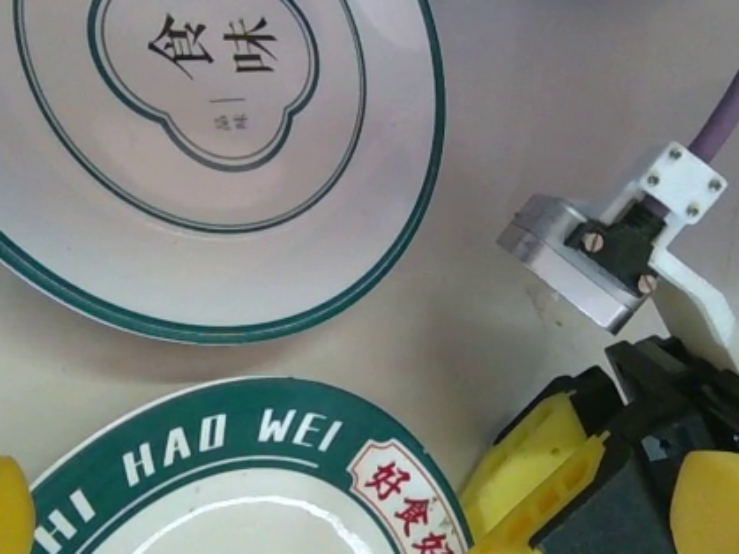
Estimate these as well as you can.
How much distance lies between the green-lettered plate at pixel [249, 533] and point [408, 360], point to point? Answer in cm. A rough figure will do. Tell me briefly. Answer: It's about 8 centimeters.
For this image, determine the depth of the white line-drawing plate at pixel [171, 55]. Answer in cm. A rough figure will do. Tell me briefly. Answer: Approximately 20 centimeters.
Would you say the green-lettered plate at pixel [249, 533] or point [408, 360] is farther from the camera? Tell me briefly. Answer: Looks like point [408, 360].
